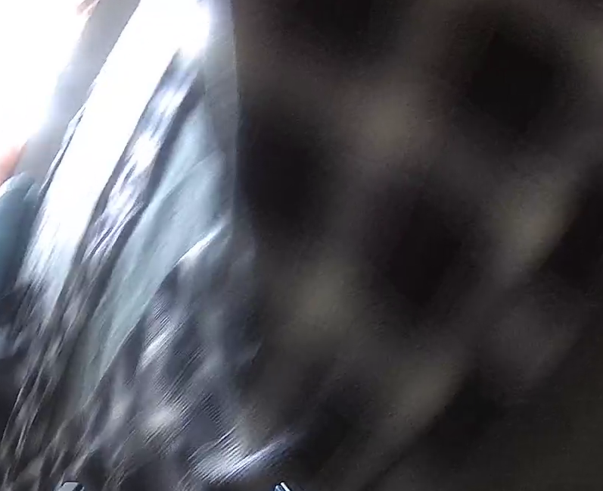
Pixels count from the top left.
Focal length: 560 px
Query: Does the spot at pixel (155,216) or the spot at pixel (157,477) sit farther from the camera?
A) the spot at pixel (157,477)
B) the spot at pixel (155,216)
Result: B
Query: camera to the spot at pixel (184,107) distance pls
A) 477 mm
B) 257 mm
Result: A
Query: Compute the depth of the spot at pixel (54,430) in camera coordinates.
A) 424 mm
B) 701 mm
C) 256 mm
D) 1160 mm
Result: A
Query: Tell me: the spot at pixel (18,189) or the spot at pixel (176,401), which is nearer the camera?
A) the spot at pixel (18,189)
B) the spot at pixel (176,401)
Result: B
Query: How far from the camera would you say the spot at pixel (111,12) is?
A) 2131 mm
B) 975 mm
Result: A
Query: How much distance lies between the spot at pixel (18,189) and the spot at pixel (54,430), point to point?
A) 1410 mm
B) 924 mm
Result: A
